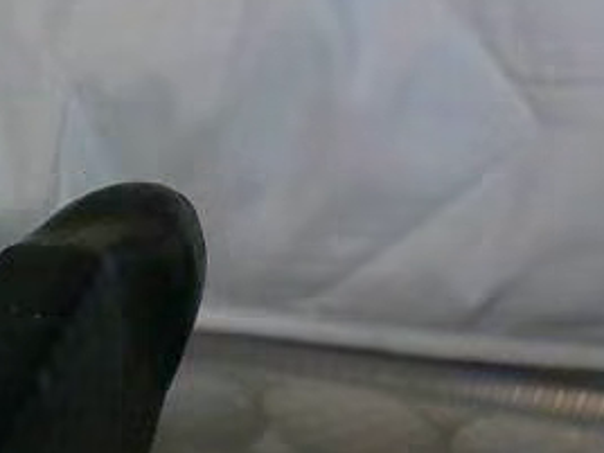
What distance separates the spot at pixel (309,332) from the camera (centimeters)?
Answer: 30.8cm
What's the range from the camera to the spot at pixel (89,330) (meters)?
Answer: 0.076m
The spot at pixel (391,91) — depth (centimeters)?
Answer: 27.3cm
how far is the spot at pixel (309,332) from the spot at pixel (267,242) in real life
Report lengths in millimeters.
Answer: 34mm
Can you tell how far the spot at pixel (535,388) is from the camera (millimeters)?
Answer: 296mm
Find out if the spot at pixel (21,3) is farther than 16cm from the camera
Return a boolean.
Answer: true
